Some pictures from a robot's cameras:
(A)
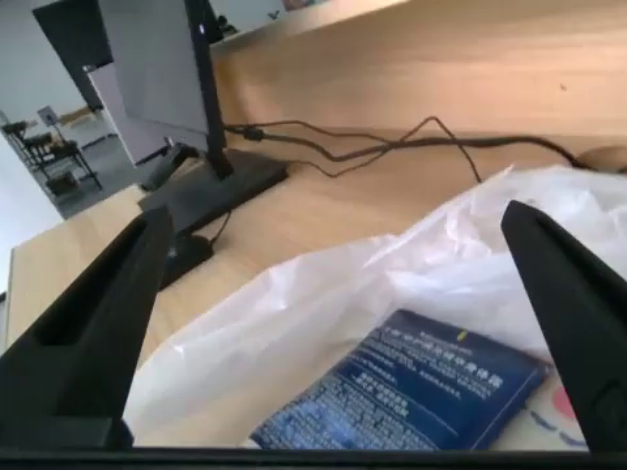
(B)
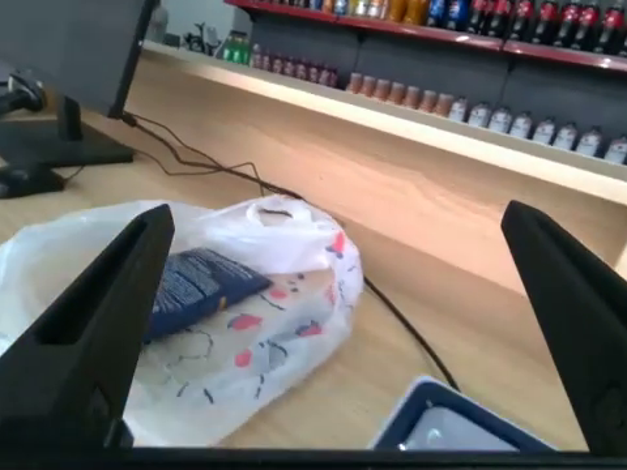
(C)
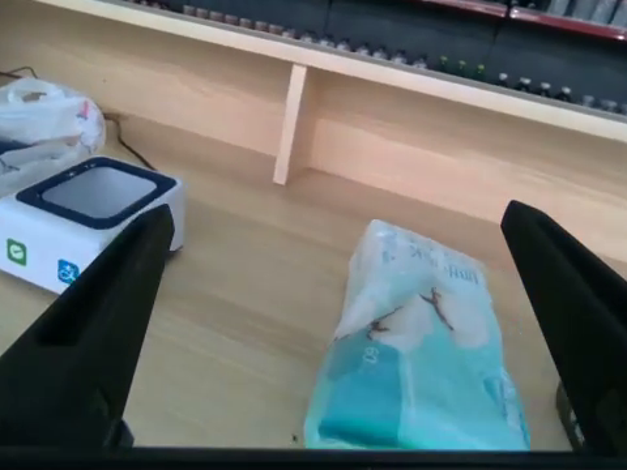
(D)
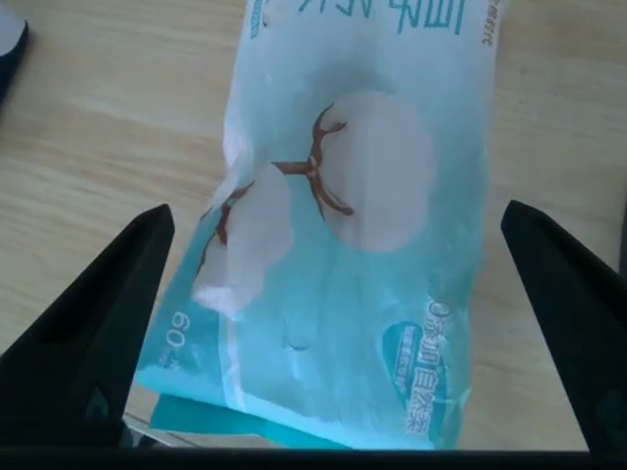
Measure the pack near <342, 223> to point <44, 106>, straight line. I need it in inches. About 8.3 inches
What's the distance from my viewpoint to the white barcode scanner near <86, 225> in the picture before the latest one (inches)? About 11.2 inches
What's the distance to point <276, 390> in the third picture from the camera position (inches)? About 10.6 inches
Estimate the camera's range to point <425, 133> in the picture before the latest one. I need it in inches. About 22.8 inches
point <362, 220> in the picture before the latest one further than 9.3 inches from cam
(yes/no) Yes
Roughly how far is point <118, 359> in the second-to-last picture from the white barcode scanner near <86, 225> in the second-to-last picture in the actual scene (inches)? About 9.2 inches
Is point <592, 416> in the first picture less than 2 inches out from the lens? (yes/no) No
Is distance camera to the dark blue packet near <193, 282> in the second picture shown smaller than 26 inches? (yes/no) Yes
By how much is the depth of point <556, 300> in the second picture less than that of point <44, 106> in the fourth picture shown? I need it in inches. 5.7 inches
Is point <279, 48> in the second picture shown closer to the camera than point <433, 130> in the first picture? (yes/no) No
